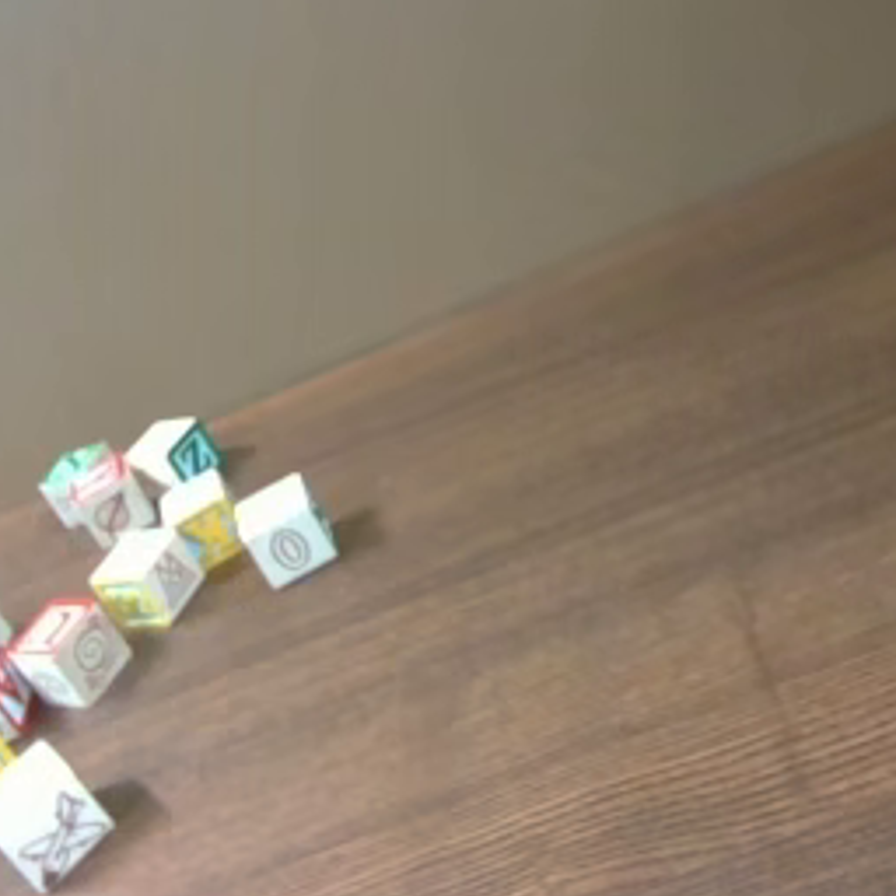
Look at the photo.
What's the actual width across the white cube at (36,813)? Answer in a sentence.
The white cube at (36,813) has a width of 32 mm.

Of the white cube at (36,813) and the yellow-faced cube at (201,502), which is a longer way from the camera? Answer in a sentence.
Depth comparison of the white cube at (36,813) and the yellow-faced cube at (201,502): the farther is the yellow-faced cube.

How far is the white cube at (36,813) to the pale cube at (145,582)? Answer in a sentence.
The direct distance between the white cube at (36,813) and the pale cube at (145,582) works out to 120 mm.

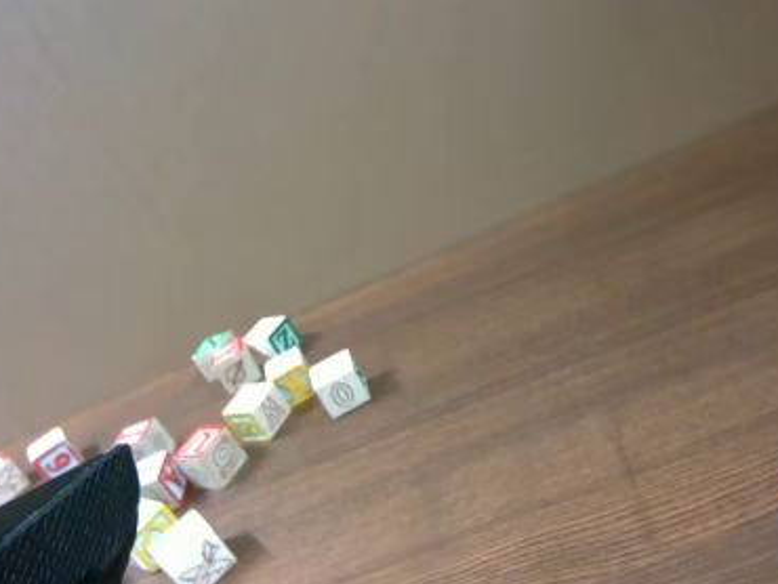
What's the actual width across the pale cube at (209,456)? Answer in a sentence.
The pale cube at (209,456) has a width of 38 mm.

How far is the pale cube at (209,456) to the yellow-faced cube at (289,366)? Answer in a sentence.
The direct distance between the pale cube at (209,456) and the yellow-faced cube at (289,366) works out to 82 mm.

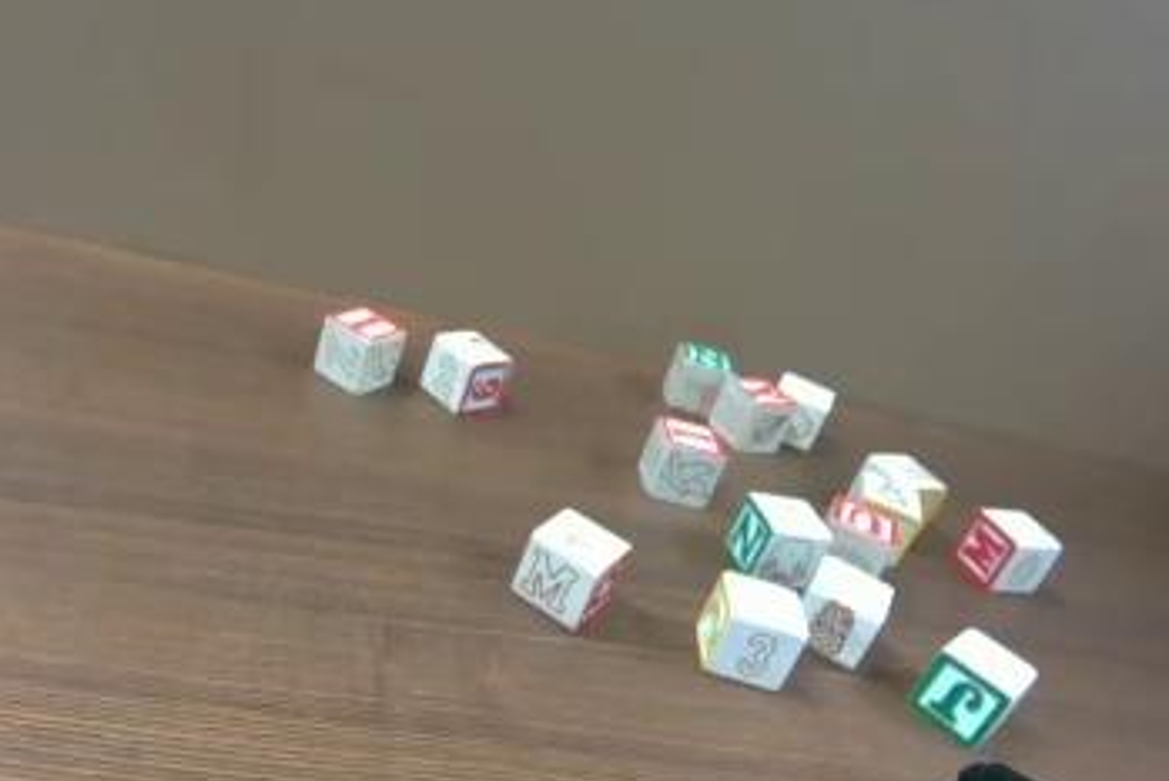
How far is the white cube at (751,625) to the pale cube at (976,682)? Answer in a sentence.
The direct distance between the white cube at (751,625) and the pale cube at (976,682) works out to 93 mm.

